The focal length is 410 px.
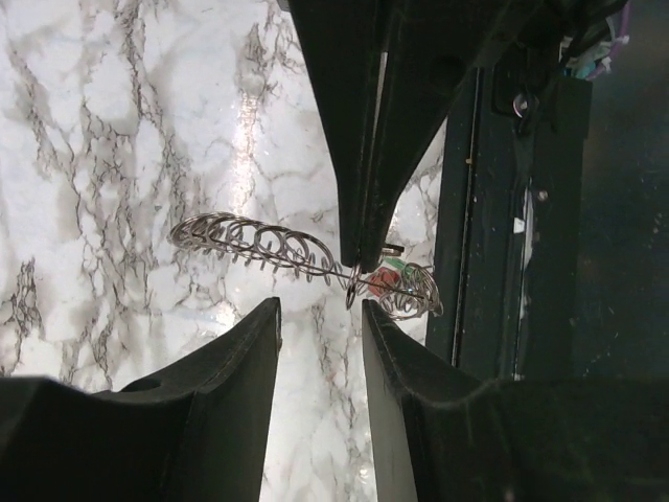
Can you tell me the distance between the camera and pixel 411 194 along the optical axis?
16.56 inches

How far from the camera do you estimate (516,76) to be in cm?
43.6

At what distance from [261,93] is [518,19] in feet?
1.079

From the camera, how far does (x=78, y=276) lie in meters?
0.372

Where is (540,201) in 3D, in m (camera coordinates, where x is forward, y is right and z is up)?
(0.438, 0.219, 0.059)

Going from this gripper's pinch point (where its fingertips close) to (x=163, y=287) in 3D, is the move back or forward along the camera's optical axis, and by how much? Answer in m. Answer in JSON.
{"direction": "forward", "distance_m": 0.233}

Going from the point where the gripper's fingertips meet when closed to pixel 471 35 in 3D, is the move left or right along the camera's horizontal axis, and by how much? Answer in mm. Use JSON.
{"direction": "right", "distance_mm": 34}

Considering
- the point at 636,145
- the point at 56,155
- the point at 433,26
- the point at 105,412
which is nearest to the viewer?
the point at 105,412

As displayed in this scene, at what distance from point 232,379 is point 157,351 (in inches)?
13.38

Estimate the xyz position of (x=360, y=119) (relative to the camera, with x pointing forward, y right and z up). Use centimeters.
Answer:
(10.6, 0.6, 3.5)

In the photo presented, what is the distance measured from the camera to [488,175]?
1.428 ft

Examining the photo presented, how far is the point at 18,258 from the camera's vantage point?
1.201 ft

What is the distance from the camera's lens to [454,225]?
1.416 ft

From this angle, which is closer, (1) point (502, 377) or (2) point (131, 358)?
(2) point (131, 358)

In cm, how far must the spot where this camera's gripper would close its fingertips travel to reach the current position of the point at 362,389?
28.0

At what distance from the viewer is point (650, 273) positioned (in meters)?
0.453

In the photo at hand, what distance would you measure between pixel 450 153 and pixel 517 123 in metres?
0.083

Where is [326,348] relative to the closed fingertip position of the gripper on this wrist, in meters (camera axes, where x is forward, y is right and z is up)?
(0.252, -0.004, -0.072)

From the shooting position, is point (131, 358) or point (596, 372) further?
point (596, 372)

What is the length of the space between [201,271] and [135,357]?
0.323ft

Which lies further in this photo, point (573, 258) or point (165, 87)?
point (573, 258)

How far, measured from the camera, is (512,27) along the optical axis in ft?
0.395

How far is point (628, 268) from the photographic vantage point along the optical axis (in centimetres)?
44.9

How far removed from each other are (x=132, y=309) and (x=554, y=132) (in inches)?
18.53

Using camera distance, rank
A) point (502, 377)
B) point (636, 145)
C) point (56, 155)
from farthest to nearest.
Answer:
point (636, 145) > point (502, 377) > point (56, 155)

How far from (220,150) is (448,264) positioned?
0.257 meters

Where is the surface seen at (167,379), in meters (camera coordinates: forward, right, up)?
(0.077, -0.032, -0.023)
